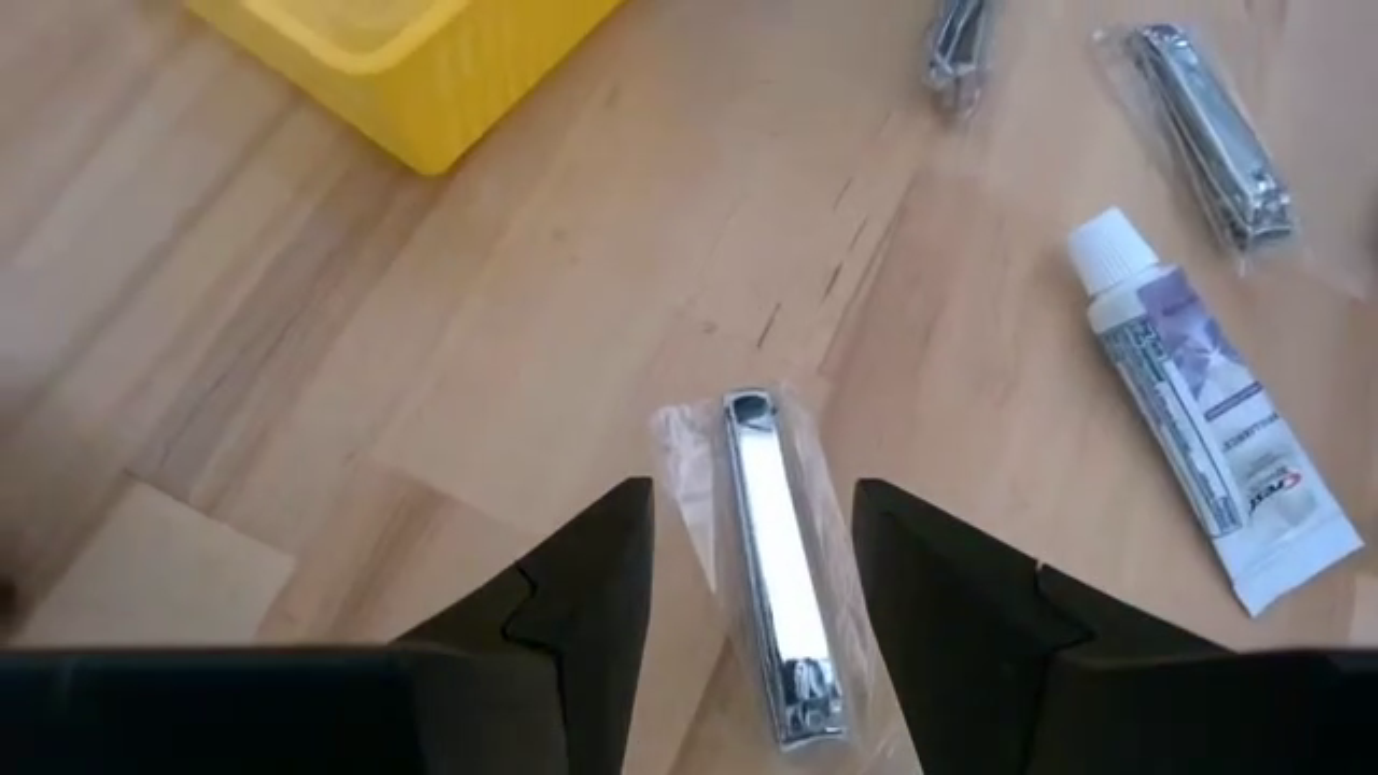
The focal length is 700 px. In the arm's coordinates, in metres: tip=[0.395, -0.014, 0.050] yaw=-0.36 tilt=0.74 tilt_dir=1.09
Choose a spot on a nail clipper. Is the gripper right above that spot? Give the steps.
Nail clipper: pixel (774, 571)
Going straight down, the gripper lands at: (713, 566)
Error right in the image ~ 0.011 m
Error up in the image ~ -0.002 m
Image right, in the arm's axes = (cos(yaw), sin(yaw)) = (cos(-0.36), sin(-0.36)) = (0.936, -0.352)
Image up, in the arm's axes = (-sin(yaw), cos(yaw)) = (0.352, 0.936)
Move = error right * image right + error up * image up = 0.011 * (0.936, -0.352) + (-0.002) * (0.352, 0.936) = (0.010, -0.006) m
New position = tip + move = (0.395, -0.014) + (0.010, -0.006) = (0.405, -0.020) m
Length of the move = sqrt(0.010**2 + (-0.006)**2) = 0.012 m
Lined up (within 0.02 m)? 0.012 < 0.02, so yes
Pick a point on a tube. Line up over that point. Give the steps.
Tube: pixel (1193, 405)
Going straight down, the gripper lands at: (713, 566)
Error right in the image ~ 0.116 m
Error up in the image ~ 0.036 m
Image right, in the arm's axes = (cos(yaw), sin(yaw)) = (cos(-0.36), sin(-0.36)) = (0.936, -0.352)
Image up, in the arm's axes = (-sin(yaw), cos(yaw)) = (0.352, 0.936)
Move = error right * image right + error up * image up = 0.116 * (0.936, -0.352) + 0.036 * (0.352, 0.936) = (0.121, -0.007) m
New position = tip + move = (0.395, -0.014) + (0.121, -0.007) = (0.516, -0.021) m
Length of the move = sqrt(0.121**2 + (-0.007)**2) = 0.121 m
Already lined up (within 0.02 m)? 0.121 >= 0.02, so no
